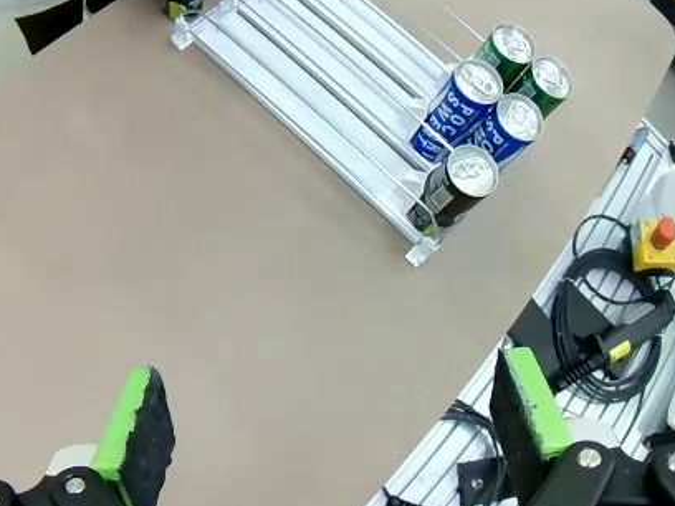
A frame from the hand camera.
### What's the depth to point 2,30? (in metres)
Roughly 1.518 metres.

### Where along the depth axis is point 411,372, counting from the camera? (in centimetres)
Roughly 60.4 centimetres.

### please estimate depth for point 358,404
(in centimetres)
Roughly 58.1 centimetres.

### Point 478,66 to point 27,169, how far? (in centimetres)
Roughly 47.4 centimetres.

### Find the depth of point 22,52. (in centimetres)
Roughly 151.5 centimetres.

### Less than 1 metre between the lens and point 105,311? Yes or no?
Yes.

